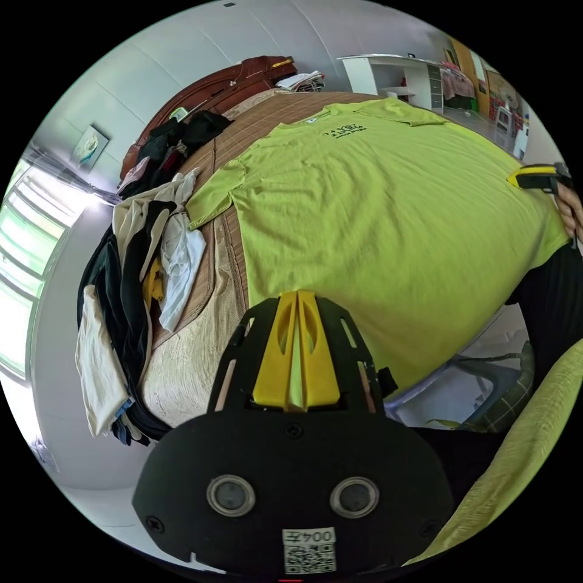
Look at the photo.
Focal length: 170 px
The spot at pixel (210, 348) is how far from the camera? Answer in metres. 0.187 m.
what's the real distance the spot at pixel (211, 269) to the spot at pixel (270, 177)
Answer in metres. I'd say 0.224 m.
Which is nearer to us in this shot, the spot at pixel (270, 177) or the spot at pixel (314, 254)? The spot at pixel (314, 254), it seems.
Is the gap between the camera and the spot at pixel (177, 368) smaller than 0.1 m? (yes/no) no
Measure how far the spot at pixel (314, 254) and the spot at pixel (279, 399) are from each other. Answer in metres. approx 0.161 m
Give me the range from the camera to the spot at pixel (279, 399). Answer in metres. Somewhere near 0.060 m.
